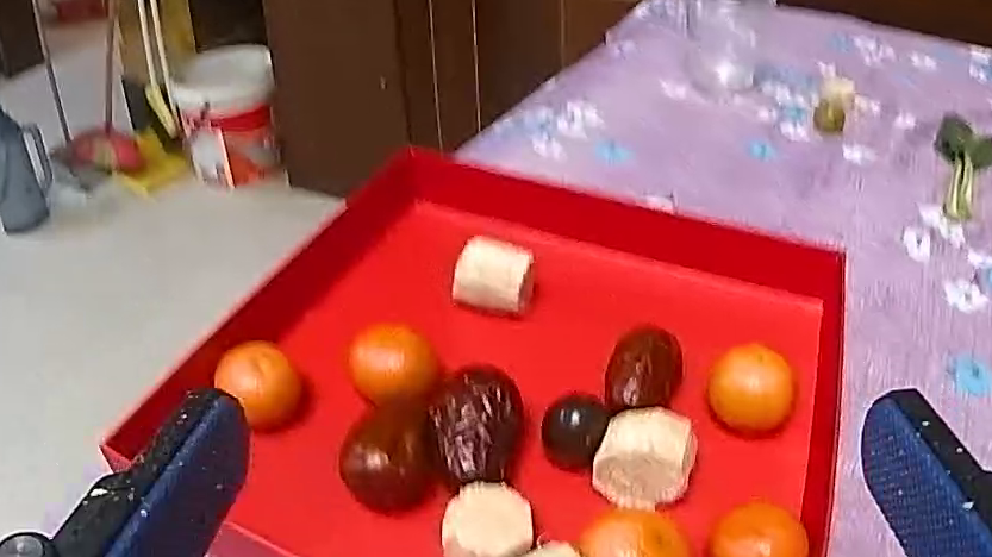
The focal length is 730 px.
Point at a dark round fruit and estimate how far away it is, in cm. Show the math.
Position in the image: (575, 423)
Opposite edges: (556, 464), (589, 393)
Size in the image = √((589 - 556)² + (464 - 393)²) = 78 px
Physical size ≈ 2.8 cm
Depth = focal length · physical size / size in the image = 730 · 2.8 / 78 = 26.2 cm
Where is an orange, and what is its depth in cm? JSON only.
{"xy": [635, 552], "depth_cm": 19.3}
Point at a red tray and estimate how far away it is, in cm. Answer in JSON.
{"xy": [616, 268], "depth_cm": 36.2}
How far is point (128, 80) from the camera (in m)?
2.032
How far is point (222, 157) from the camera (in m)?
1.819
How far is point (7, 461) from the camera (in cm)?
102.9
